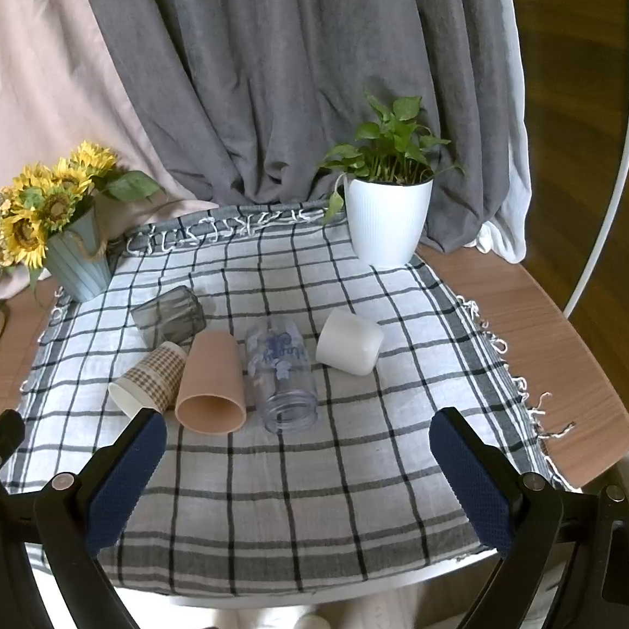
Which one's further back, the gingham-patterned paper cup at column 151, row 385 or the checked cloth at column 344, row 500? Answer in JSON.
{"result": "gingham-patterned paper cup"}
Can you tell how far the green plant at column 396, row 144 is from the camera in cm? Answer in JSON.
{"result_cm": 38.6}
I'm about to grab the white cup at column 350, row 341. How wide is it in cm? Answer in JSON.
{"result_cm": 6.7}
